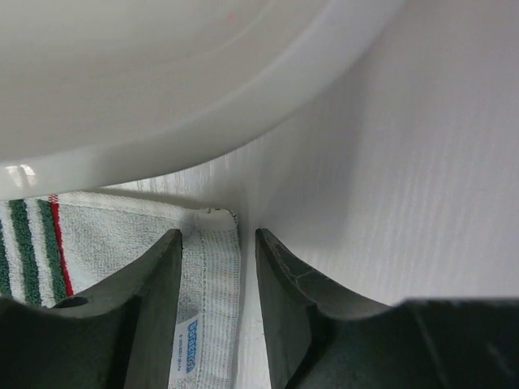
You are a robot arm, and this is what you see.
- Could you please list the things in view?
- Striped cloth, white curved object, black gripper fingers, pale surface
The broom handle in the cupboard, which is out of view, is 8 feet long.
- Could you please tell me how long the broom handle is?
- 8 feet
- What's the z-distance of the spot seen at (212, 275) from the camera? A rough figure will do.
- Around 17 cm.
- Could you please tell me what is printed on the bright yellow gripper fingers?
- The gripper fingers are black, not yellow.
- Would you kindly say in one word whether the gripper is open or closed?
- Open
